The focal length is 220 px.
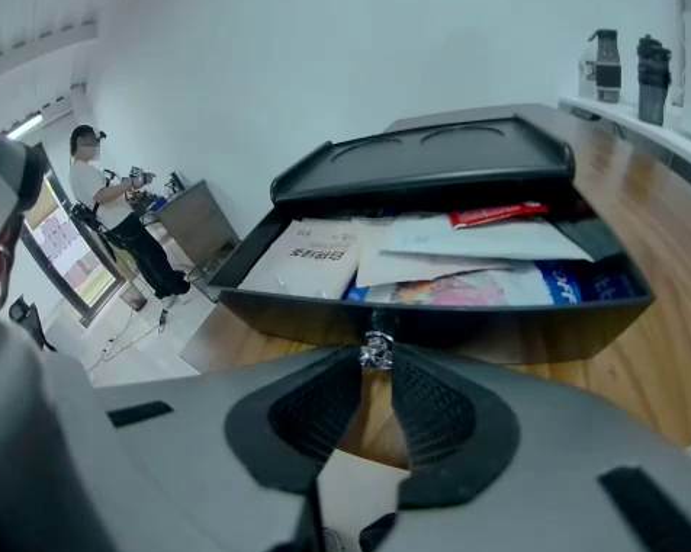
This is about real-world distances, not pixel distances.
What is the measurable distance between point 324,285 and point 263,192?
1471mm

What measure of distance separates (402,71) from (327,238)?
893mm

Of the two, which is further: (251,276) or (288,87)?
(288,87)

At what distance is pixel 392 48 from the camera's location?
54.7cm

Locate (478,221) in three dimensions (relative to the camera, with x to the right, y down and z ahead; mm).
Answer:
(90, -35, 129)

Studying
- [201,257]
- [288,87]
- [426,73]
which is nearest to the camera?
[426,73]

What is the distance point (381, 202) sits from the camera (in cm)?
15.9

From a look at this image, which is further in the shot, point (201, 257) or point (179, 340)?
point (201, 257)

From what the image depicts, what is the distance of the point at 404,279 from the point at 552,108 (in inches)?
33.43

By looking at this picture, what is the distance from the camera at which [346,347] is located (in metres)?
0.105

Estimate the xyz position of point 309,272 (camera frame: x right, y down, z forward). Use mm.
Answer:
(-25, -2, 153)

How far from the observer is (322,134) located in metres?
0.936

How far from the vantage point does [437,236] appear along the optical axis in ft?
0.422

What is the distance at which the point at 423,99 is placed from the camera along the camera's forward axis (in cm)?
65.7

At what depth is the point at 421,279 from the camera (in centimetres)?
12.2

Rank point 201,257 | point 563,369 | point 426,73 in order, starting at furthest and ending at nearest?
point 201,257, point 426,73, point 563,369

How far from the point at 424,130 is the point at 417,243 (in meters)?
0.174

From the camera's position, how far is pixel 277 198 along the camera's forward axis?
0.640 feet

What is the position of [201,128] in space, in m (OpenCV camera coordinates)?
(-1.016, -0.945, 1.167)

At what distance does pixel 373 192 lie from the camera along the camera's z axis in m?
0.154

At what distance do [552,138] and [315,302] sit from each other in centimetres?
19.0

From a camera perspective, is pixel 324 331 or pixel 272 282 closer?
pixel 324 331

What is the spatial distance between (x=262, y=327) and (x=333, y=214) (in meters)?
0.110
